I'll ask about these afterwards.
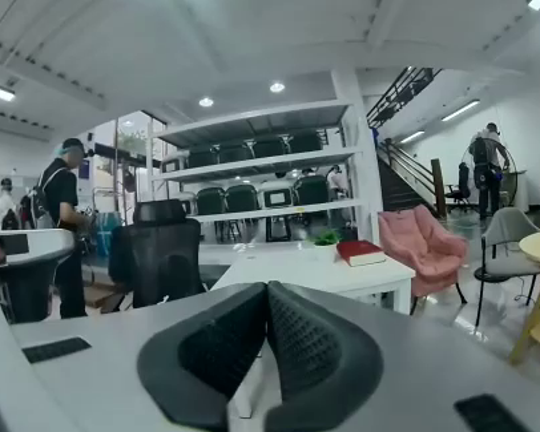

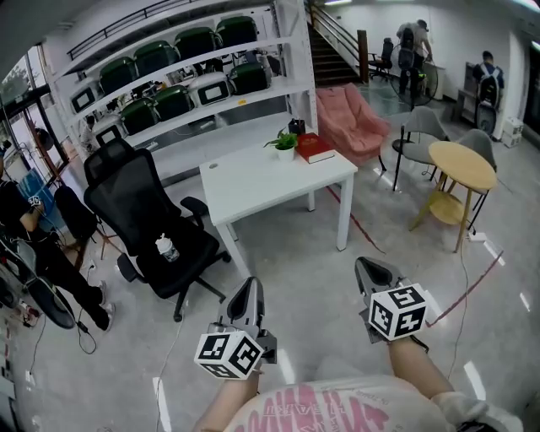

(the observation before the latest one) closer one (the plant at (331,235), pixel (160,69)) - The plant at (331,235).
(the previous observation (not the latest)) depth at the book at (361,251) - 1.0m.
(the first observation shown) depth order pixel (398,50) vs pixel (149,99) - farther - Pixel (149,99).
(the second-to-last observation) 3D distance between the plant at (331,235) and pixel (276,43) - 2.3m.
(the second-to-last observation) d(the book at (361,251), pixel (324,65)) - 2.3m.
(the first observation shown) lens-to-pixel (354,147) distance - 1.5m.
